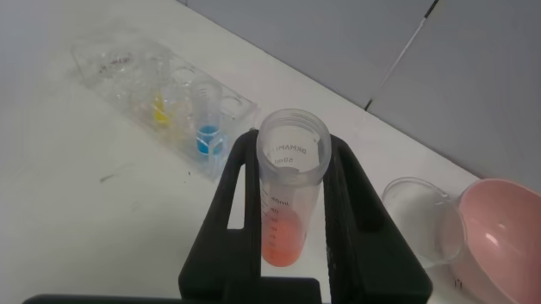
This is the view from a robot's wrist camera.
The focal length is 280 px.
Is the camera more than 60cm away from the pink bowl near column 501, row 233? True or false? Answer: false
Check whether the distance from the camera to the tube near column 286, row 211 is below 30cm. True or false? Answer: true
Where along the depth axis is the point at column 510, row 212, counting from the camera? Measure in centimeters. Answer: 34.6cm
Depth estimate for the point at column 390, row 35, please. Measure in centimeters. Answer: 36.8cm
